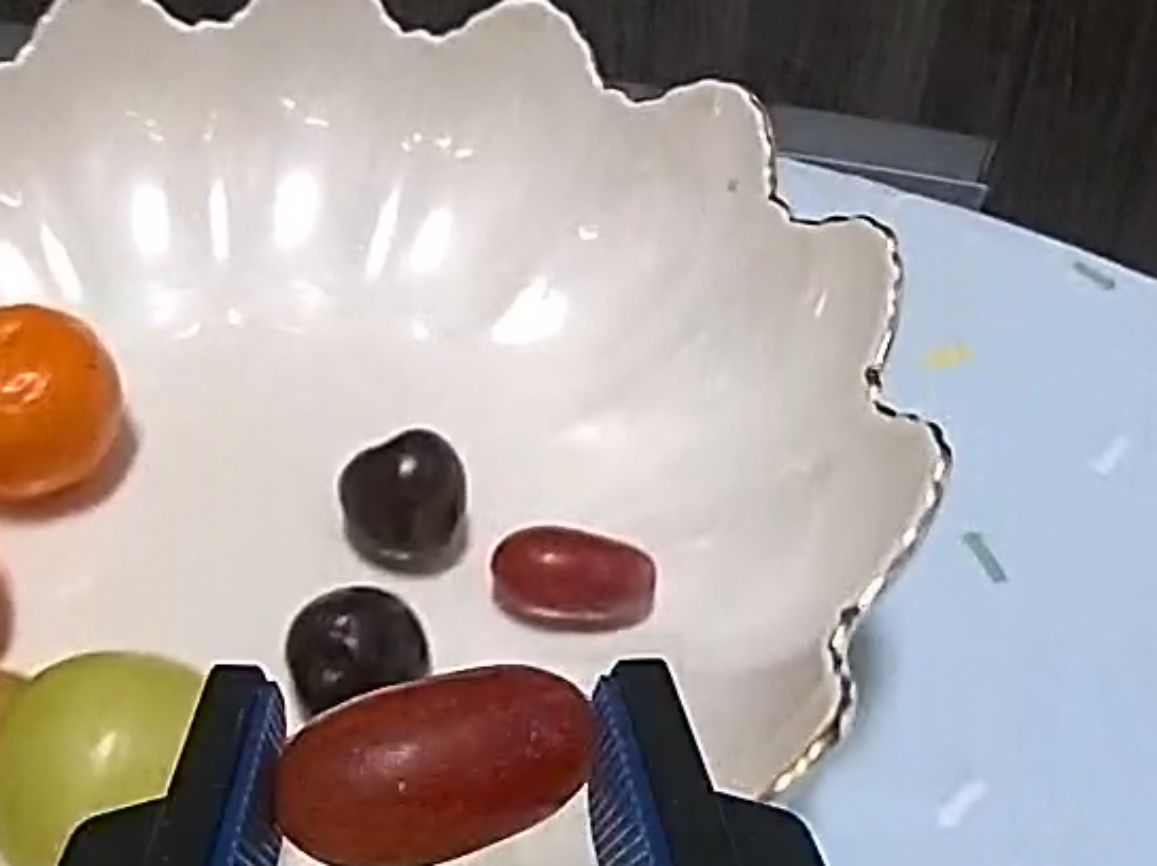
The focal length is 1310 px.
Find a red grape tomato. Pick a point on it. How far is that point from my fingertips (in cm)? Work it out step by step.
Where the fingertips would meet: pixel (445, 721), depth ≈ 12.9 cm
Red grape tomato: pixel (432, 765), depth ≈ 11.2 cm
Ahead = object depth − fingertip depth = 11.2 − 12.9 = -1.7 cm
Right of the fingertips ≈ -0.1 cm
Down from the fingertips ≈ -0.1 cm
Distance = √(ahead² + right² + down²) = √((-1.7)² + (-0.1)² + (-0.1)²) = 1.7 cm
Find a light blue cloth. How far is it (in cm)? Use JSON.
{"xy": [1096, 597], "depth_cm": 27.1}
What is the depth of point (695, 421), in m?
0.292
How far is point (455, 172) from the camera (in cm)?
34.1
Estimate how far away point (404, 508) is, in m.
0.269
